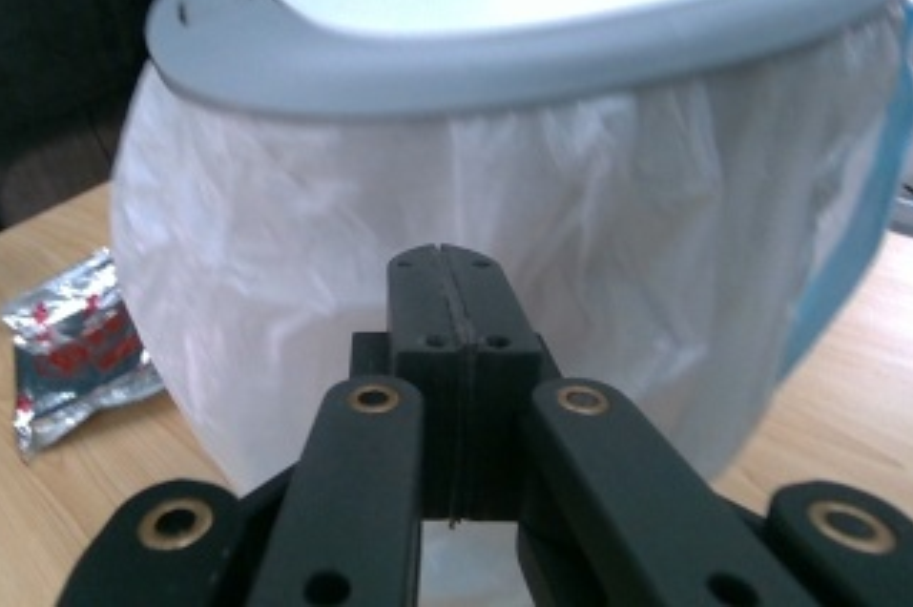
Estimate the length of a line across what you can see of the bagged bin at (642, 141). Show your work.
True size ~ 23.8 cm
Opposite edges: (112, 213), (893, 185)
Size in pixels = sqrt((893 - 112)**2 + (213 - 185)**2) = 782 px
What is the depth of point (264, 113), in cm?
13.2
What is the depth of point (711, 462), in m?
0.199
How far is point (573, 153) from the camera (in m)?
0.131
